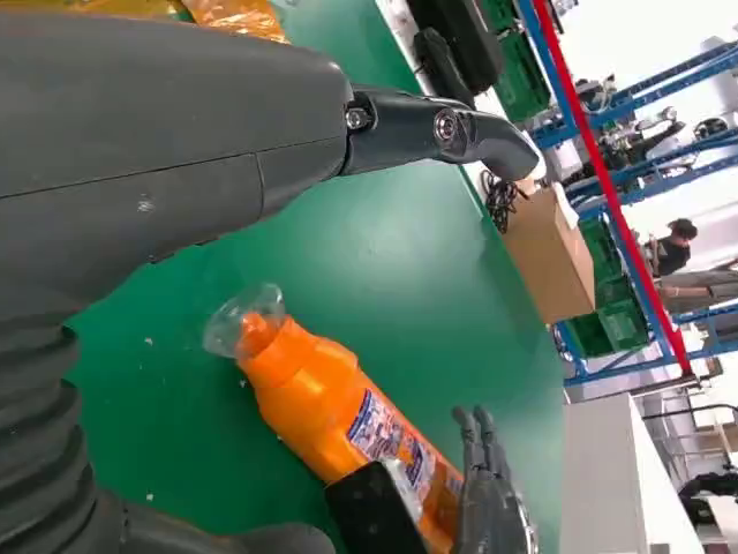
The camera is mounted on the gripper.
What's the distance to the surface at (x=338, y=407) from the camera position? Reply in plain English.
Estimated at 35.7 centimeters.
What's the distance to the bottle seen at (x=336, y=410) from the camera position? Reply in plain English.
Estimated at 35.6 centimeters.
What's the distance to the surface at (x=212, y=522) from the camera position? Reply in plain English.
Estimated at 31.7 centimeters.
